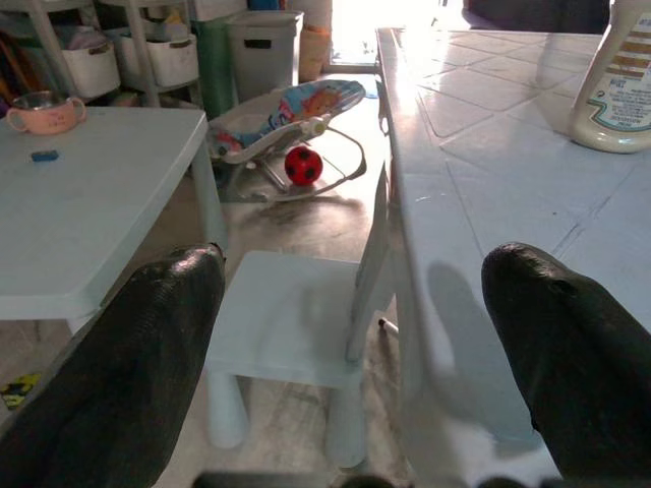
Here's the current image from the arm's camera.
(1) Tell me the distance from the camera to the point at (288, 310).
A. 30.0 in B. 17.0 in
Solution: A
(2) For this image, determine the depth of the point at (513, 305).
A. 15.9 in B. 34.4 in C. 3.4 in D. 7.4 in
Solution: C
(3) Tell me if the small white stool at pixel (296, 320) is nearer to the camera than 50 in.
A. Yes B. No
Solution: A
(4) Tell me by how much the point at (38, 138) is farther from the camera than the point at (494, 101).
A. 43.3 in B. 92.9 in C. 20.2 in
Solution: C
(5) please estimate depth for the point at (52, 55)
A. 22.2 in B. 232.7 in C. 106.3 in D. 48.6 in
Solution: D
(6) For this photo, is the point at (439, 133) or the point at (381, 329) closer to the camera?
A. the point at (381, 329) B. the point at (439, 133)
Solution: B
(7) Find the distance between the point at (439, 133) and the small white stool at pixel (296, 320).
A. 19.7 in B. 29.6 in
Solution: A
